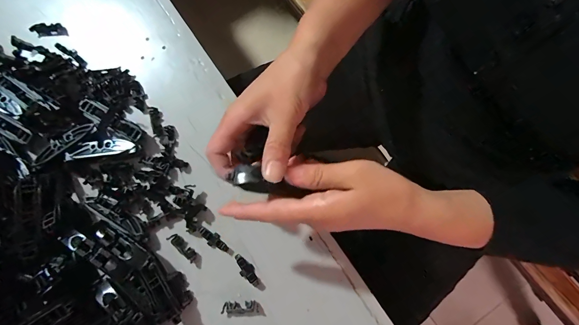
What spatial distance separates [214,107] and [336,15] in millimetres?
159

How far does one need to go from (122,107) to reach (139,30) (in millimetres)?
103

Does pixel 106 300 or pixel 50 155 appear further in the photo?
pixel 50 155

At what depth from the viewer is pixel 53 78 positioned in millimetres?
352

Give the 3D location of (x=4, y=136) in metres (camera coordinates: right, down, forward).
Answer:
(-0.305, -0.027, 0.338)

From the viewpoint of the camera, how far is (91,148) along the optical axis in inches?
13.00

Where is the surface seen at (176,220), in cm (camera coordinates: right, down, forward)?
(-11.7, 6.1, 32.6)

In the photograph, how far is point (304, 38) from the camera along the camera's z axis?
25.8 cm

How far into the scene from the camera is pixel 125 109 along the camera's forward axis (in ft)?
1.14

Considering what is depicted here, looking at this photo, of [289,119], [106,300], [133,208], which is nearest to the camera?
[289,119]

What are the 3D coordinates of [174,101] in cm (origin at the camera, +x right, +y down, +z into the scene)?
(-12.9, -6.9, 35.4)

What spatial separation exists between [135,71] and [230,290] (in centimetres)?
26.3

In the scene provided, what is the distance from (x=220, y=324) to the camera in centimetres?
30.7

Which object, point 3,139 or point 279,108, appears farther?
point 3,139

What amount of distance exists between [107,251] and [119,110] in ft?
0.48

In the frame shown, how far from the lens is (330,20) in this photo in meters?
0.26

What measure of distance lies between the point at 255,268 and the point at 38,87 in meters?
0.31

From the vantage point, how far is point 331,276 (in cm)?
31.6

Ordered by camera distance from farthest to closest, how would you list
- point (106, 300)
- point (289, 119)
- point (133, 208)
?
point (133, 208) → point (106, 300) → point (289, 119)

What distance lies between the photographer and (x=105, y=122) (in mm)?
330

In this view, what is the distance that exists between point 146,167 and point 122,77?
0.11 meters

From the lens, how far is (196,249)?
32.0 centimetres
